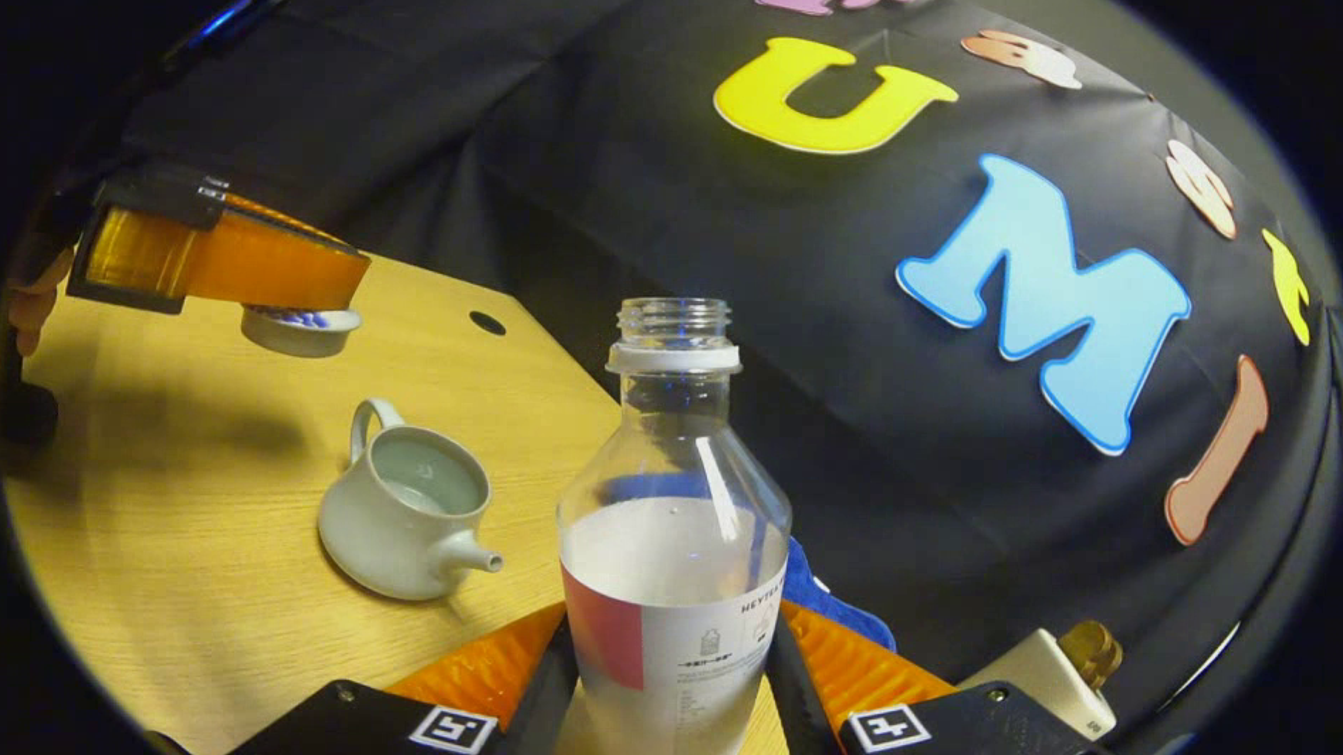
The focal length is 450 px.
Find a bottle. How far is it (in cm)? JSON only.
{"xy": [675, 514], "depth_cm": 9.3}
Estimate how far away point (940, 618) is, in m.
0.427
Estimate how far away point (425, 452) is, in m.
0.194
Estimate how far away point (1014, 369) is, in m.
0.404
